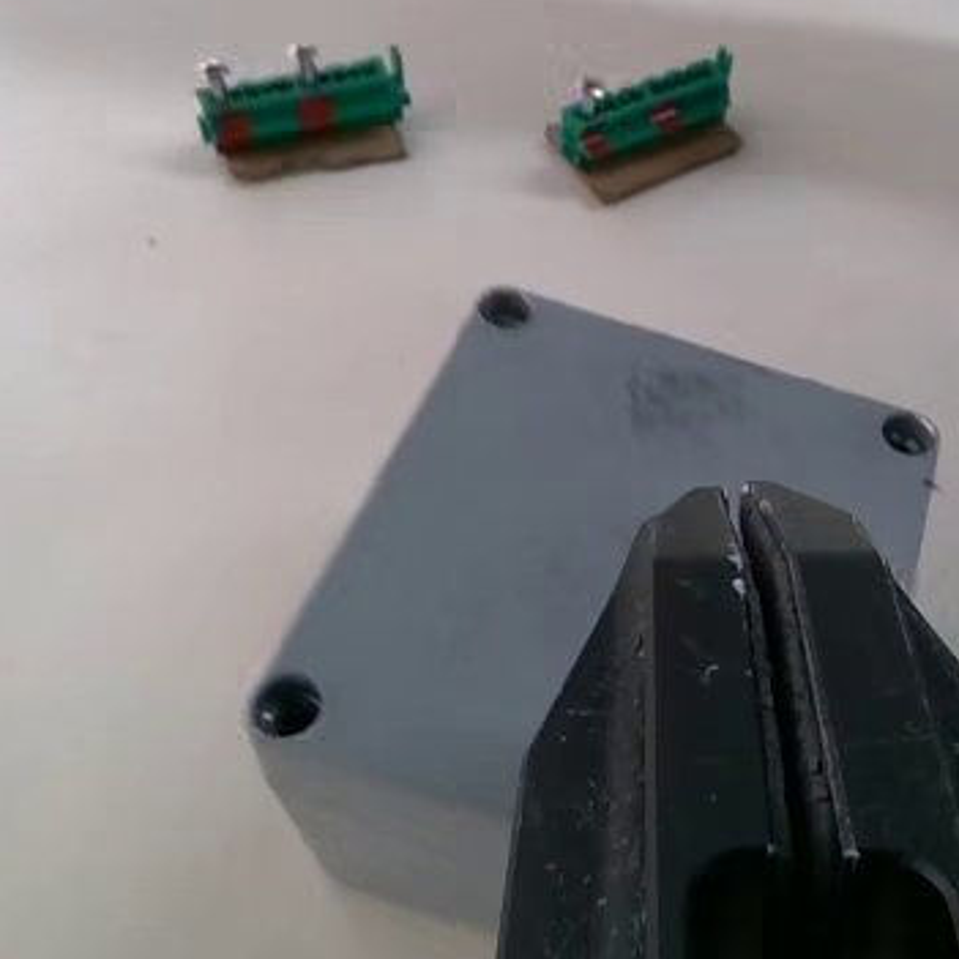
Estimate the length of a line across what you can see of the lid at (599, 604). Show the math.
Physical span ~ 8.5 cm
Edge pixels: (422, 911), (740, 362)
Span in pixels = sqrt((740 - 422)**2 + (911 - 362)**2) = 634 px
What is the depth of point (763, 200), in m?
0.248
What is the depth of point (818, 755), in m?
0.062
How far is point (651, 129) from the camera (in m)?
0.246
